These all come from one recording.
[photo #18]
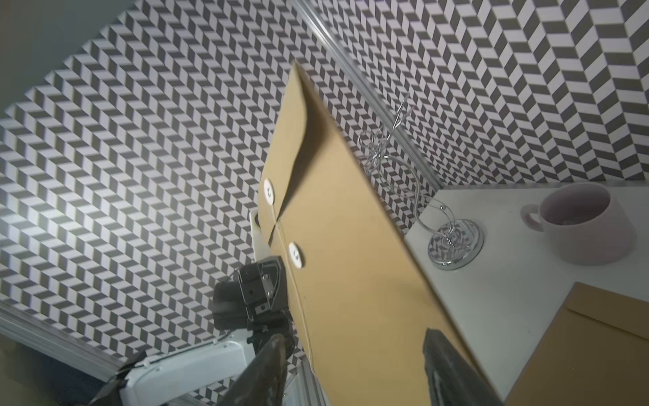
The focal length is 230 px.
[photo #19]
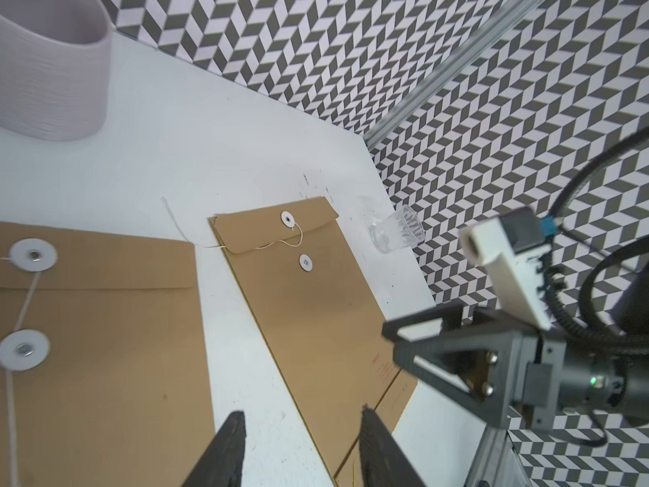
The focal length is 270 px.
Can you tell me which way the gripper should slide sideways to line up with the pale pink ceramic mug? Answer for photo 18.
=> Right.
